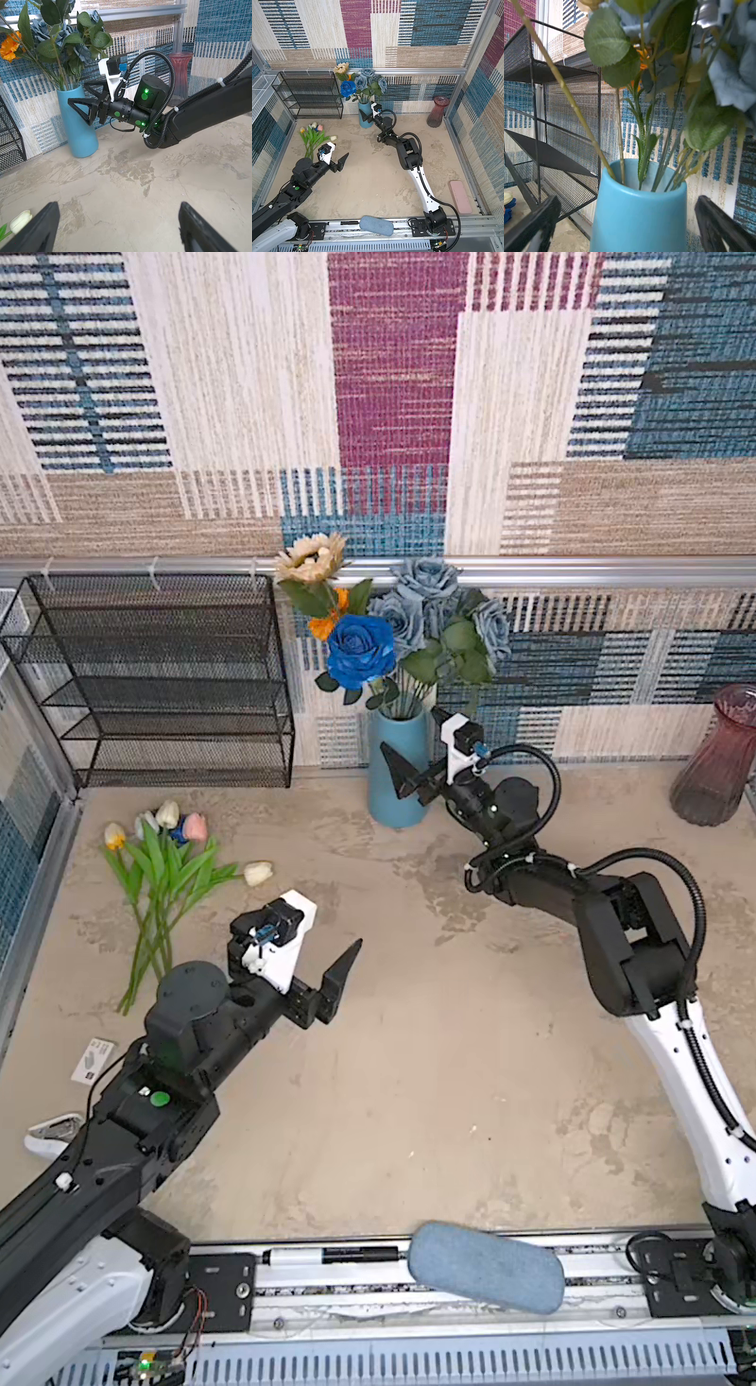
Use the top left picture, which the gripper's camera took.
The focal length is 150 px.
Q1. Are my fingertips within 6.8 inches of the orange marigold @ (9, 48)?
A1. Nope.

